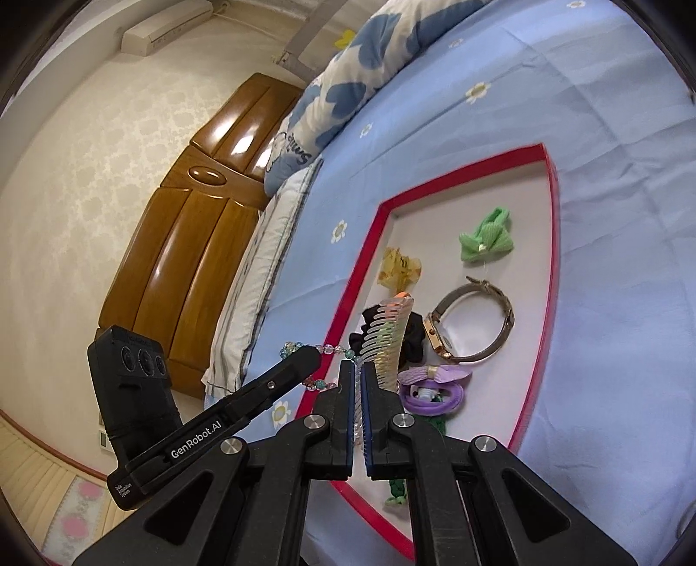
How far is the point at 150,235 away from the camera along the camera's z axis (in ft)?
2.732

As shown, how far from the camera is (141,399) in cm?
11.9

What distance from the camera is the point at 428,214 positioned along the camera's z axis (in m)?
0.267

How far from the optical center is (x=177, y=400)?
0.824 meters

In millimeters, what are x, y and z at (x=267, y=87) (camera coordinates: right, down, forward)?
(-520, -1272, 1175)

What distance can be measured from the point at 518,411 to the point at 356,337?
15.9cm

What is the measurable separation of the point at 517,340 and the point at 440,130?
30.0 centimetres

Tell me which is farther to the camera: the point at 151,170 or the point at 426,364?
the point at 151,170

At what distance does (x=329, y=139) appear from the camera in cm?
77.6

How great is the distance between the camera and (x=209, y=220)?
37.83 inches

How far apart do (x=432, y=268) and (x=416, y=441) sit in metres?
0.185

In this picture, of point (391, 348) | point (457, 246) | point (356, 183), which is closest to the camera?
point (391, 348)

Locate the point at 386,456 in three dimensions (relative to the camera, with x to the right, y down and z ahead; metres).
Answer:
(0.010, 0.047, 0.070)

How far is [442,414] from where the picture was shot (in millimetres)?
153

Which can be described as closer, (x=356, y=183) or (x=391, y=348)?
(x=391, y=348)

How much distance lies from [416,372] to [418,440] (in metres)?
0.098

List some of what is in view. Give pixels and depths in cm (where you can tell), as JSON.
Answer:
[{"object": "wooden headboard", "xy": [187, 235], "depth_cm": 91.3}, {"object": "watch", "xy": [474, 325], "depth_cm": 17.2}, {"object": "clear hair comb", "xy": [387, 340]}, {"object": "green bow", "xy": [485, 237], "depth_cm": 17.2}, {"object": "purple hair tie", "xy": [429, 390]}]

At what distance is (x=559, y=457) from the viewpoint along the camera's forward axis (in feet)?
0.288
